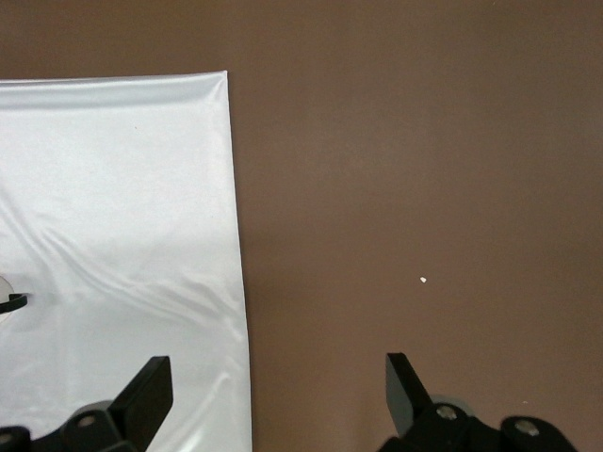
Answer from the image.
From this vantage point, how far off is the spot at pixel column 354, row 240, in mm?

600 millimetres

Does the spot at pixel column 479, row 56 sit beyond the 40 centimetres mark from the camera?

yep

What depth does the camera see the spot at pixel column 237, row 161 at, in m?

0.580 metres

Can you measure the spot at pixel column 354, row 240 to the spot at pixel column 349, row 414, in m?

0.307 metres

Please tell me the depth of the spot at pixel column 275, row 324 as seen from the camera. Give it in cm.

61.0 centimetres

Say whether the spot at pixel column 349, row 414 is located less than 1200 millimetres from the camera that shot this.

yep

